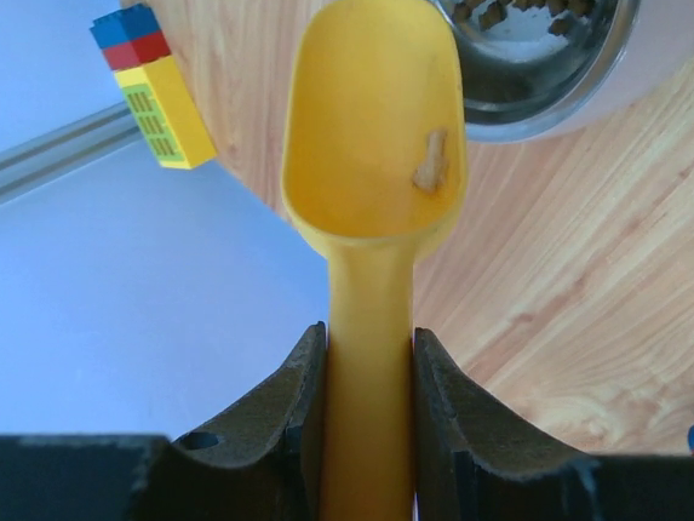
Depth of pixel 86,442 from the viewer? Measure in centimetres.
3.4 centimeters.

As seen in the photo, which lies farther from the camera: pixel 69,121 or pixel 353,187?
Pixel 69,121.

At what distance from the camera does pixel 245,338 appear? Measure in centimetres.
48.5 centimeters.

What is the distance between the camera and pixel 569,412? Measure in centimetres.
37.6 centimeters.

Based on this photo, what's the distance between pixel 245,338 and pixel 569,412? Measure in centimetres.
28.3 centimeters.

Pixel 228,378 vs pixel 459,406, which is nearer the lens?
Pixel 459,406.

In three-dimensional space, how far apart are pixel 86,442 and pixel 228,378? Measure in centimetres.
44.5 centimeters.

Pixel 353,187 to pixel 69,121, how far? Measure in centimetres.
49.7 centimeters.

